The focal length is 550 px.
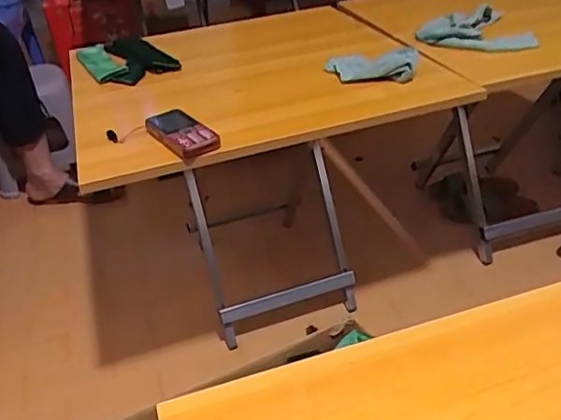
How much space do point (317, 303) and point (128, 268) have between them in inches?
22.22

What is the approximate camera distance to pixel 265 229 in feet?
4.745

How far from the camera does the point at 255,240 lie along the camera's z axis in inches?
57.69

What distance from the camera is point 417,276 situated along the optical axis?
128.0 cm

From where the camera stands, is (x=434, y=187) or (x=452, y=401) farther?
(x=434, y=187)

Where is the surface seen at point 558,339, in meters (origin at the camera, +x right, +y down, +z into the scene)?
(0.213, 0.099, 0.418)

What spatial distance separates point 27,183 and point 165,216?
49.4 centimetres

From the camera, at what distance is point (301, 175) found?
1312mm

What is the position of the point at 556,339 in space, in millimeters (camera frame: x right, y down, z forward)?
(212, 99, 419)

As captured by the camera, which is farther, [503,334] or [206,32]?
[206,32]

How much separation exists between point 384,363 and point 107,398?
0.892 metres

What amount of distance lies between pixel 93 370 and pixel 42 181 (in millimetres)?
756

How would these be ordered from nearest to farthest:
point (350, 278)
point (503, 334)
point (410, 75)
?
point (503, 334) → point (410, 75) → point (350, 278)

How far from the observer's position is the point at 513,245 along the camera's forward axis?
126.1 centimetres

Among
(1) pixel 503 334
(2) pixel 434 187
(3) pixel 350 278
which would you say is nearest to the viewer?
(1) pixel 503 334

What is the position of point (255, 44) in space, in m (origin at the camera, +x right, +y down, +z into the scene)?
(-0.050, -0.335, 1.101)

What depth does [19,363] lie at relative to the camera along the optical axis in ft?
3.823

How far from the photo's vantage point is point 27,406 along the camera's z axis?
3.625 feet

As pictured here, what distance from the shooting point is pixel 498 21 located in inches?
42.30

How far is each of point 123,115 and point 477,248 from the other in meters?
0.833

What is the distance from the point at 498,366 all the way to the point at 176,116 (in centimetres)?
58.6

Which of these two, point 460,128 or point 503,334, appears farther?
point 460,128

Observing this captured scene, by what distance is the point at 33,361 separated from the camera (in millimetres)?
1160
